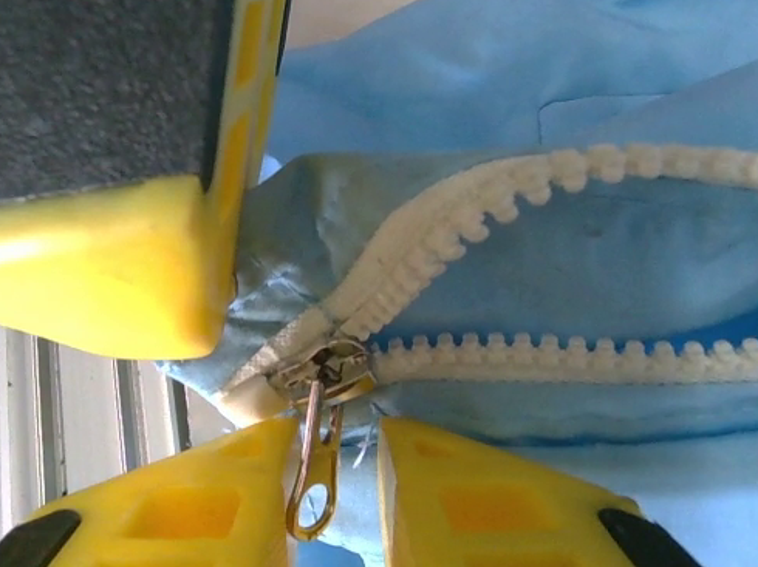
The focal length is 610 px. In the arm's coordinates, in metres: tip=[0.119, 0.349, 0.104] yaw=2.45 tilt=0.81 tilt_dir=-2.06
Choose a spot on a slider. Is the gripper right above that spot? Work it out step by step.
Slider: at (324, 374)
Where the gripper would land: (341, 447)
Gap right in the image ≈ -0.001 m
Gap up in the image ≈ 0.011 m
Image right, in the arm's axes = (cos(yaw), sin(yaw)) = (cos(2.45), sin(2.45)) = (-0.770, 0.638)
Image up, in the arm's axes = (-sin(yaw), cos(yaw)) = (-0.638, -0.770)
Move = gap right · image right + gap up · image up = -0.001 · (-0.770, 0.638) + 0.011 · (-0.638, -0.770) = (-0.006, -0.009) m
Target = tip + move = (0.119, 0.349) + (-0.006, -0.009) = (0.113, 0.340) m
Distance to move = √((-0.006)² + (-0.009)²) = 0.011 m
Lined up (within 0.02 m)? 0.011 < 0.02, so yes
